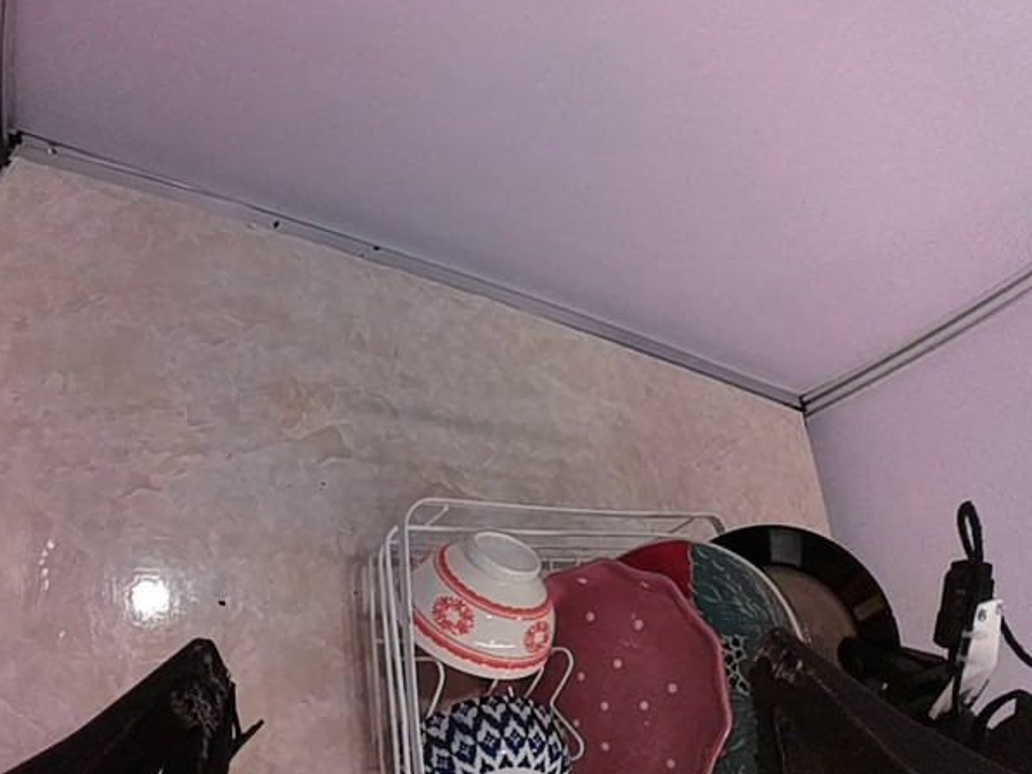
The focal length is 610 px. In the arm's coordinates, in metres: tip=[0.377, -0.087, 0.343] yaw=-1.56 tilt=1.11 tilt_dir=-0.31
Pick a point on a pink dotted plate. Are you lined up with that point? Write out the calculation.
Pink dotted plate: pixel (645, 695)
Where the gripper would land if lowered vertically: (211, 687)
Gap right in the picture ~ 0.249 m
Gap up in the picture ~ 0.000 m
Picture right, in the arm's axes = (cos(yaw), sin(yaw)) = (cos(-1.56), sin(-1.56)) = (0.011, -1.000)
Picture up, in the arm's axes = (-sin(yaw), cos(yaw)) = (1.000, 0.011)
Move = gap right * picture right + gap up * picture up = 0.249 * (0.011, -1.000) + 0.000 * (1.000, 0.011) = (0.003, -0.249) m
Target = tip + move = (0.377, -0.087) + (0.003, -0.249) = (0.380, -0.336) m
Length of the move = sqrt(0.003**2 + (-0.249)**2) = 0.249 m
Lined up (within 0.02 m)? 0.249 >= 0.02, so no
